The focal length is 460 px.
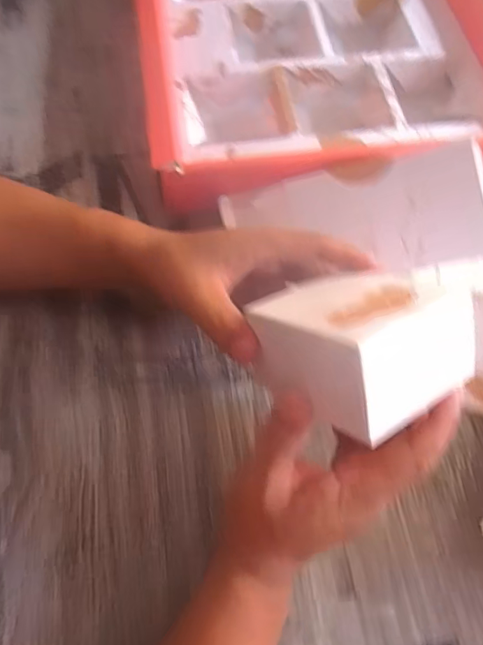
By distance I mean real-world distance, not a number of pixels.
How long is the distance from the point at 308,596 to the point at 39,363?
10.00 inches

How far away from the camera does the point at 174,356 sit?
37.1 centimetres

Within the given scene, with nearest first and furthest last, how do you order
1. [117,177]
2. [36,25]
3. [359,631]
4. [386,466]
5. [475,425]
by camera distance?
[386,466] < [359,631] < [475,425] < [117,177] < [36,25]

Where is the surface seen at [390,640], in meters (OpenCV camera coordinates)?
(0.094, 0.200, 0.321)

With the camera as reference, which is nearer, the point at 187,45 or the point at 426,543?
the point at 426,543

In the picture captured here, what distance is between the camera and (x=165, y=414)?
358 millimetres

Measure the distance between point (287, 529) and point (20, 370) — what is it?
0.762 feet

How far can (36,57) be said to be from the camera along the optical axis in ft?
1.598

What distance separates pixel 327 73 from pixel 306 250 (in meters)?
0.254

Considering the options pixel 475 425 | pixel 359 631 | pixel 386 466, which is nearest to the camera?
pixel 386 466

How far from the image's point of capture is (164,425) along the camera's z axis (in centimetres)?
35.5

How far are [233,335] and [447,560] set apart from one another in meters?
0.224

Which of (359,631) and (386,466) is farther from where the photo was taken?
(359,631)

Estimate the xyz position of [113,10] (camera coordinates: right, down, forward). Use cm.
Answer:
(-14.8, -35.9, 48.8)

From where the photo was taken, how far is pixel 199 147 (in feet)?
1.339

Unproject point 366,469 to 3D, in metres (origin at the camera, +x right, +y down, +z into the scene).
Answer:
(0.065, 0.076, 0.253)

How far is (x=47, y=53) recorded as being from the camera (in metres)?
0.487

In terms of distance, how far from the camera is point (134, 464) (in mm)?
347

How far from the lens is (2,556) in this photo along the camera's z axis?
32.1cm

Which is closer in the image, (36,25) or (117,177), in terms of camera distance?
(117,177)

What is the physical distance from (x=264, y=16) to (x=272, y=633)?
0.541m

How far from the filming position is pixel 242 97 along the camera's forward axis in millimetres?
442

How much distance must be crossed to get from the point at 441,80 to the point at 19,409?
0.497 meters
